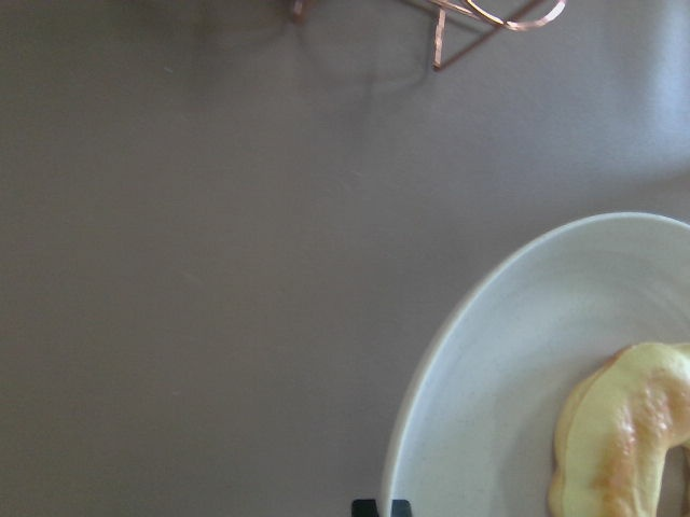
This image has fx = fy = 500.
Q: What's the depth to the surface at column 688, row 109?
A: 41.7 cm.
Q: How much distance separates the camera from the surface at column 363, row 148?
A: 27.8 cm.
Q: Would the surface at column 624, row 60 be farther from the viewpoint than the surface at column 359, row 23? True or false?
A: True.
